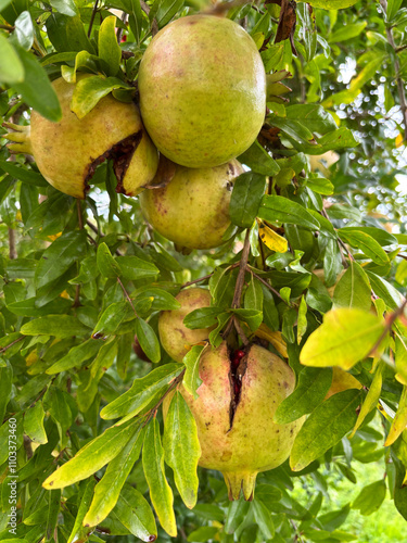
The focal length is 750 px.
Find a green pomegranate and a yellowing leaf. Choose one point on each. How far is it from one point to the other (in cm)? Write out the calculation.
Green pomegranate: at (242, 414), depth ≈ 49.9 cm
Yellowing leaf: at (342, 339), depth ≈ 33.6 cm
Gap in the image plane ≈ 7.4 cm
Depth gap = 49.9 - 33.6 = 16.3 cm
Straight-line distance = sqrt(gap in the image plane^2 + depth gap^2) = sqrt(7.4^2 + 16.3^2) = 17.9 cm
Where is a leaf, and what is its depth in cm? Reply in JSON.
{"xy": [159, 478], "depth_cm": 47.7}
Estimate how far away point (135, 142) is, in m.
0.50
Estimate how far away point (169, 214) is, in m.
0.56
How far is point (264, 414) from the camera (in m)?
0.50
